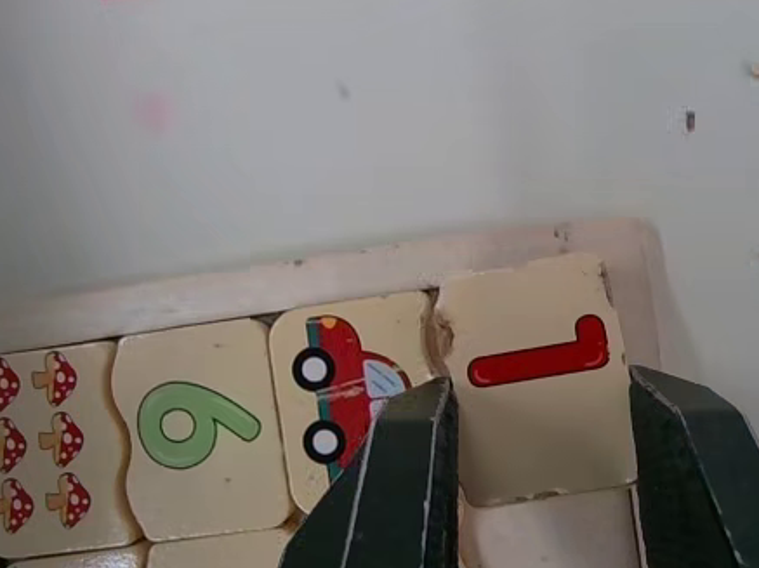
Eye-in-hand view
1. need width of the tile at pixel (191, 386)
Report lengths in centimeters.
2.6 cm.
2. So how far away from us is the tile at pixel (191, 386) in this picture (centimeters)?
11.5 cm.
